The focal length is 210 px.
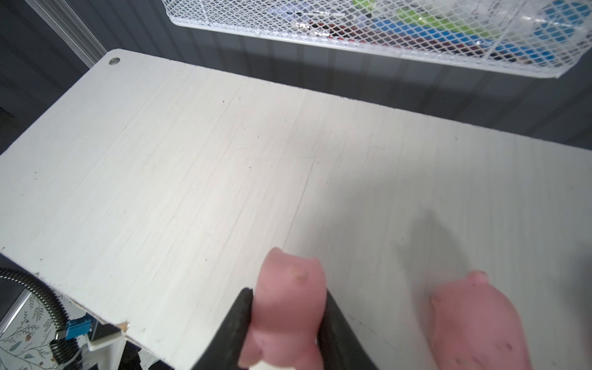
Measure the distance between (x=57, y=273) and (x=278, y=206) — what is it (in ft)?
0.486

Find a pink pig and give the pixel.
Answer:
(289, 281)

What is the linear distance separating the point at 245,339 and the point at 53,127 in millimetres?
254

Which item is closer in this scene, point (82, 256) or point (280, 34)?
point (82, 256)

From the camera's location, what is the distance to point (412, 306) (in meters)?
0.109

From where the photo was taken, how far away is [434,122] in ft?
0.510

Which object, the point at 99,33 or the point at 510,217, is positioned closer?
the point at 510,217

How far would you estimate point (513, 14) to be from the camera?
0.537 feet

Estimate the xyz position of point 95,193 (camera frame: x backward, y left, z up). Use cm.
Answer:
(-15.7, 14.4, -0.9)

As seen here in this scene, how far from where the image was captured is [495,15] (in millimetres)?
169

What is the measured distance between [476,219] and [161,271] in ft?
0.636

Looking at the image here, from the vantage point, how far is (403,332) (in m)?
0.104

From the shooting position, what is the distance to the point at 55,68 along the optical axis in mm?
485

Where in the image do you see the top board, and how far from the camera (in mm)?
[192, 160], 162 mm

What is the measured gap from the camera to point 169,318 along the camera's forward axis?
117mm

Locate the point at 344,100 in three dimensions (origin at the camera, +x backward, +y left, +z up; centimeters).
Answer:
(-17.4, -4.9, 6.3)

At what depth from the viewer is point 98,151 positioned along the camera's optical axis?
0.574 ft

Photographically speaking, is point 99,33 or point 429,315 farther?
point 99,33

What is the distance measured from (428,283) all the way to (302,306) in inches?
3.30
